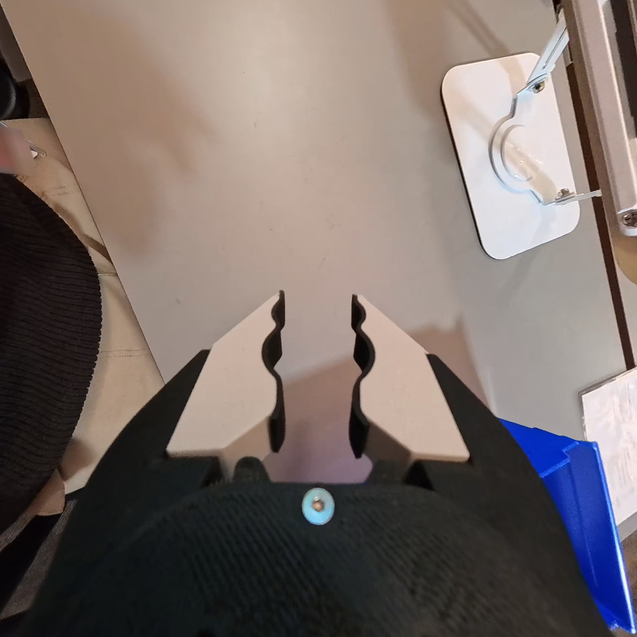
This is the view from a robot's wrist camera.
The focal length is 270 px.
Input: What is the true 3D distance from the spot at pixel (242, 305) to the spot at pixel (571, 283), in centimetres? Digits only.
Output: 43.7
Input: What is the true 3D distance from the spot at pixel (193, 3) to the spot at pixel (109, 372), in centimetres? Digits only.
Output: 36.6
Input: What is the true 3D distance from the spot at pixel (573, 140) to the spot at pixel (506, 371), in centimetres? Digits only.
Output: 32.3
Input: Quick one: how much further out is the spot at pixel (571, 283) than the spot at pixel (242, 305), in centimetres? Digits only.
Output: 10.8
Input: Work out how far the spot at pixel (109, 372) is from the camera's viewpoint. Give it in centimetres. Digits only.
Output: 30.2
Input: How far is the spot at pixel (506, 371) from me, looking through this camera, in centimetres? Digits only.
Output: 34.7
